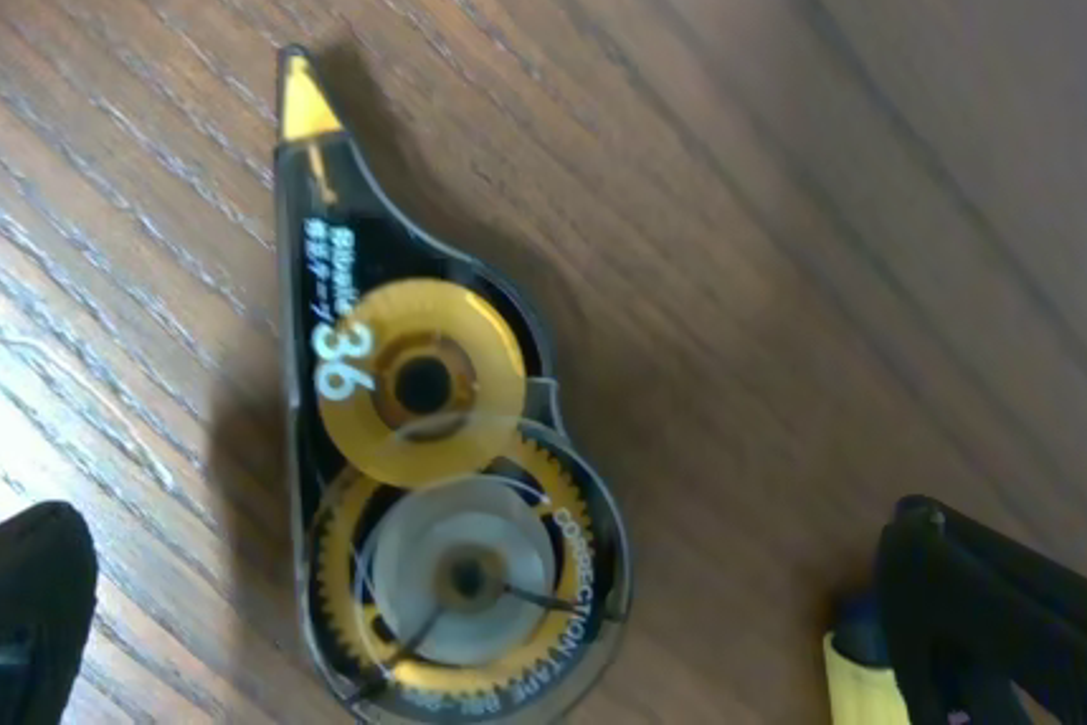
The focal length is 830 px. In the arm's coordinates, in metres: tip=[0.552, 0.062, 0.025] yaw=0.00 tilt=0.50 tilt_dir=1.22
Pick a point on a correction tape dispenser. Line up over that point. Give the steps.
Correction tape dispenser: pixel (419, 475)
Going straight down, the gripper lands at: (445, 519)
Error right in the picture ≈ -0.004 m
Error up in the picture ≈ 0.006 m
Picture right, in the arm's axes = (cos(yaw), sin(yaw)) = (cos(0.00), sin(0.00)) = (1.000, 0.000)
Picture up, in the arm's axes = (-sin(yaw), cos(yaw)) = (0.000, 1.000)
Move = error right × picture right + error up × picture up = -0.004 × (1.000, 0.000) + 0.006 × (0.000, 1.000) = (-0.004, 0.006) m
Target = tip + move = (0.552, 0.062) + (-0.004, 0.006) = (0.548, 0.068) m
Length of the move = √((-0.004)² + 0.006²) = 0.007 m
Lined up already (within 0.02 m)? 0.007 < 0.02, so yes
